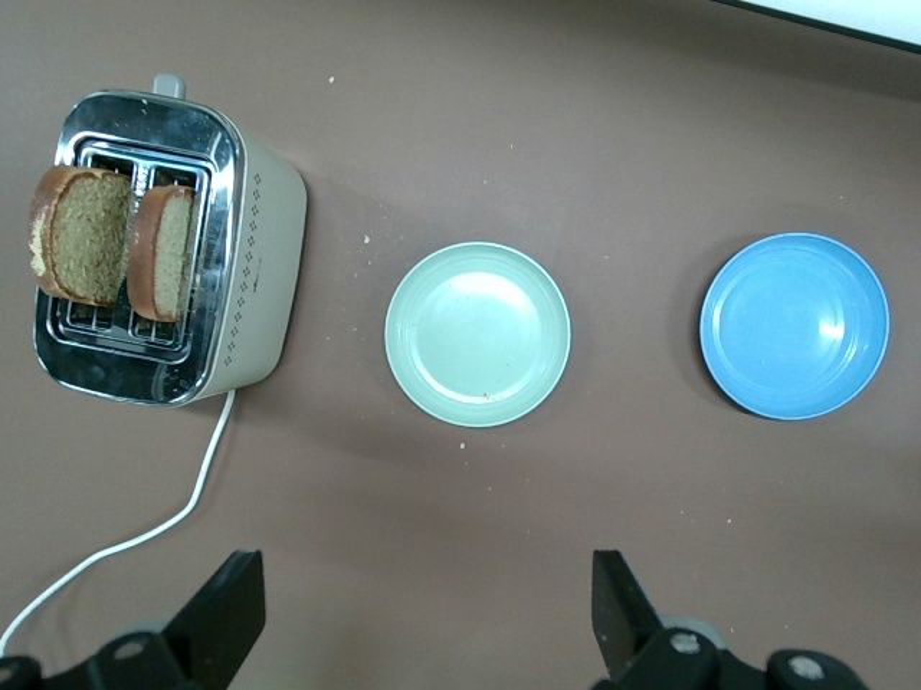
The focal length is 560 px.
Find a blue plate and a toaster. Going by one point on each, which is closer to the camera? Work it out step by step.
Blue plate: pixel (795, 319), depth ≈ 60.3 cm
Toaster: pixel (154, 137), depth ≈ 43.5 cm
Comparison: 43.5 < 60.3
Answer: toaster
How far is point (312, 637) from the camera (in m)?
0.653
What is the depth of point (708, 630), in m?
0.639
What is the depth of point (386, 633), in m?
0.650
